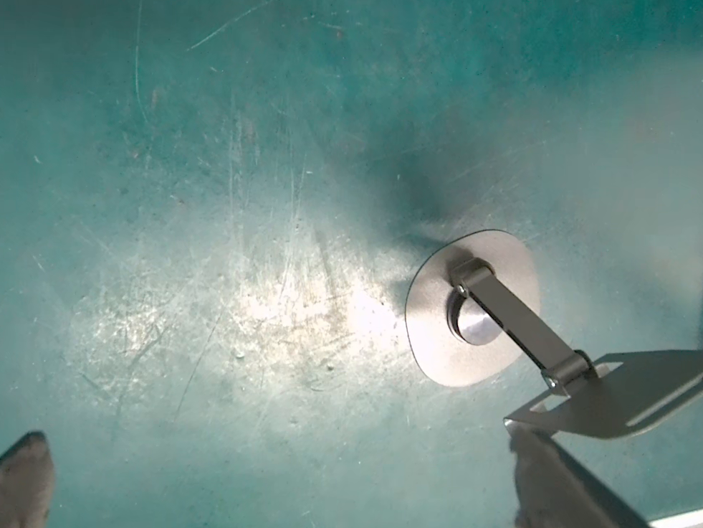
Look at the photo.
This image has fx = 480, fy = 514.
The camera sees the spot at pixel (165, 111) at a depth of 19.0 centimetres.
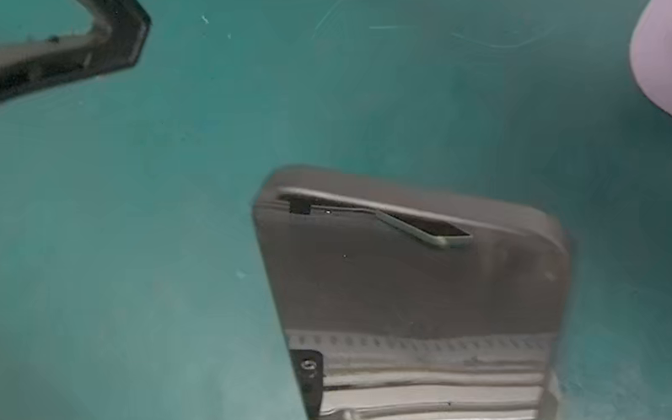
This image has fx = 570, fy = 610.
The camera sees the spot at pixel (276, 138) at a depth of 32.3 centimetres.
